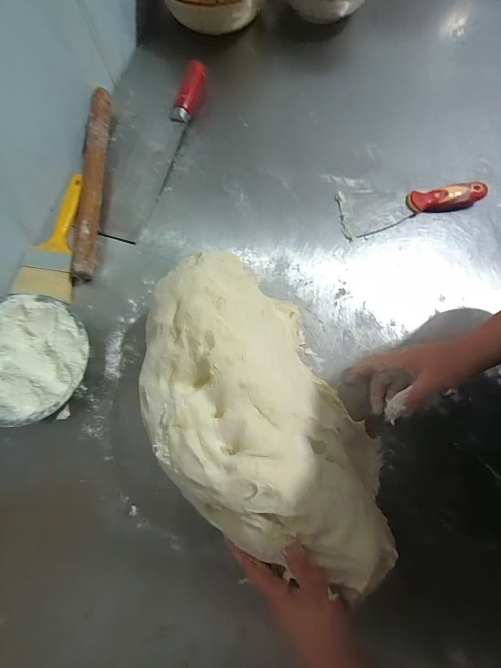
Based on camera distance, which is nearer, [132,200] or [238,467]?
[238,467]

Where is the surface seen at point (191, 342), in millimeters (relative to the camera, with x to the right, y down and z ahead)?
(-55, 8, 285)

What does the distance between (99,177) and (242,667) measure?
63.5 cm

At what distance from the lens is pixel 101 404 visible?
15.22 inches

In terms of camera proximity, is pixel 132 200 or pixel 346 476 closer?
pixel 346 476

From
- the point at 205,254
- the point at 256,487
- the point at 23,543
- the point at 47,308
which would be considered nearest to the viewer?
the point at 256,487

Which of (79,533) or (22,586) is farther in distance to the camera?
(79,533)

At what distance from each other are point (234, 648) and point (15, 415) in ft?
1.17

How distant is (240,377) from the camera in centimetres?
28.2

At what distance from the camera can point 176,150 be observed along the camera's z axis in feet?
1.52

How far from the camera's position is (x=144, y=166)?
459 mm

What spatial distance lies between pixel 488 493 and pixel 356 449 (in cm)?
16.5

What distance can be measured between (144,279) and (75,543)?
15.15 inches

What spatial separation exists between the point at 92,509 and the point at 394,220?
2.045 feet

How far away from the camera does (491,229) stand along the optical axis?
446mm

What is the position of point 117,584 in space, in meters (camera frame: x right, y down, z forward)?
(-0.170, 0.319, 0.389)

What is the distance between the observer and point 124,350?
40.1cm

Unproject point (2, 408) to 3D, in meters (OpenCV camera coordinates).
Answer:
(-0.279, 0.084, 0.344)

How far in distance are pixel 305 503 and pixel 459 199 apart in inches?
17.68

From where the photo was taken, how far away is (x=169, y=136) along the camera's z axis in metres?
0.47

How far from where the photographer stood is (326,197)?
0.46 m

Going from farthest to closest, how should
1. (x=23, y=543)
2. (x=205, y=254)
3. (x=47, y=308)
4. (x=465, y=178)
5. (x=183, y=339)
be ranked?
(x=465, y=178) → (x=23, y=543) → (x=47, y=308) → (x=205, y=254) → (x=183, y=339)

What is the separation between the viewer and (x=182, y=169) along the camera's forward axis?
46.0 cm
